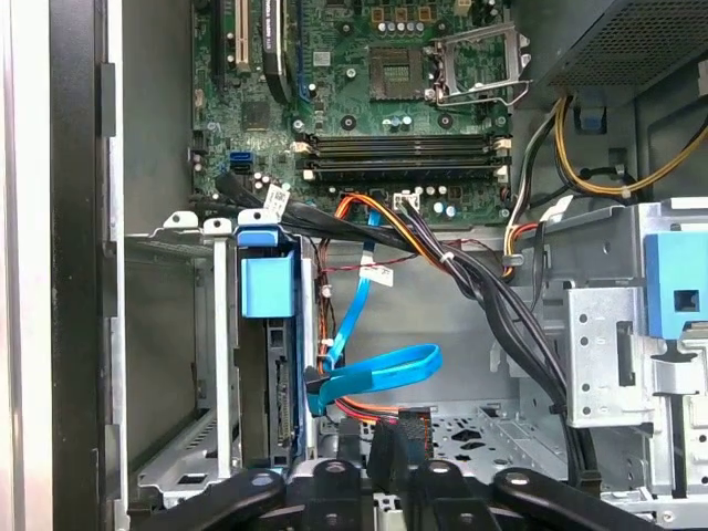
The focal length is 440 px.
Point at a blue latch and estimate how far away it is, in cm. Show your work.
Pixel: (675, 254)
Edges: (675, 231), (675, 339)
Size in the image = 339 - 231 = 108 px
Physical size: about 4.5 cm
Distance from the camera = focal length * physical size / size in the image = 440 * 4.5 / 108 = 18.3 cm
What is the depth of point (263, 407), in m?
0.197
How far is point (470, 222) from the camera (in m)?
0.339
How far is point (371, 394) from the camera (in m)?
0.352
